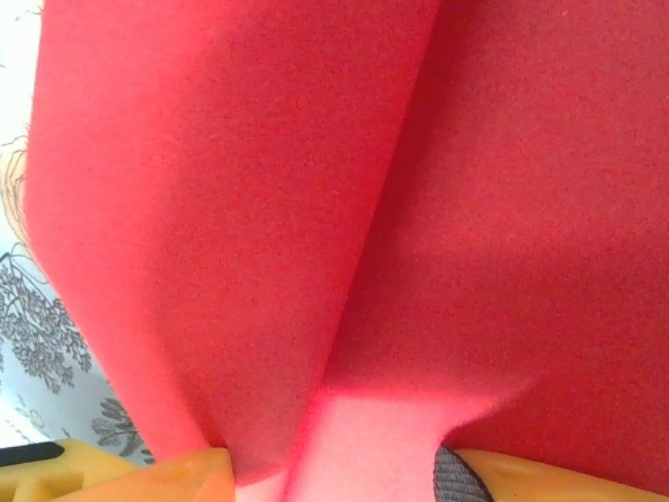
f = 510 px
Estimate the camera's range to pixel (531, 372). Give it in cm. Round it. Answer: 7
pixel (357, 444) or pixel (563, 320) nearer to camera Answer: pixel (563, 320)
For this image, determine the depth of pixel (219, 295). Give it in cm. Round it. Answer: 9
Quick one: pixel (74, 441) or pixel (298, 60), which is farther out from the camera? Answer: pixel (74, 441)
